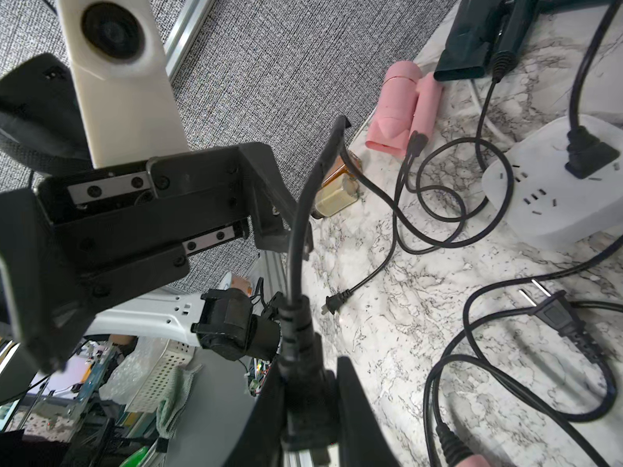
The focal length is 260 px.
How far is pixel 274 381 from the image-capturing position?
74 millimetres

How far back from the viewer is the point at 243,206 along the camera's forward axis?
0.168 metres

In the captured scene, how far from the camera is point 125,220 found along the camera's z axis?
5.32 inches

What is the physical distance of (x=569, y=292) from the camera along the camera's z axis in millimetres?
210

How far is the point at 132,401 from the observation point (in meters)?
0.785

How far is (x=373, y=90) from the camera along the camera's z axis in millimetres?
645

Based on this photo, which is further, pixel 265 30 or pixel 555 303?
pixel 265 30

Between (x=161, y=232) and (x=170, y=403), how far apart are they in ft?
2.491

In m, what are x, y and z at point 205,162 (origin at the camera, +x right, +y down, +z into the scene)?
(-0.058, -0.036, 0.142)

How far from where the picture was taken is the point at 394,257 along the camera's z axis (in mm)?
369

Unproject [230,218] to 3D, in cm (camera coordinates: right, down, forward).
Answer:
(-5.1, -0.9, 16.5)

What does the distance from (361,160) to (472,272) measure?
1.098 ft

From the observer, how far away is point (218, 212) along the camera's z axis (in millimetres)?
160

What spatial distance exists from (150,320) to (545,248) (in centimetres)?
49.5

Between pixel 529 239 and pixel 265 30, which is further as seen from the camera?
pixel 265 30

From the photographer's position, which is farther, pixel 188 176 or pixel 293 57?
pixel 293 57

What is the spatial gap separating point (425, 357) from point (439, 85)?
38.6 cm
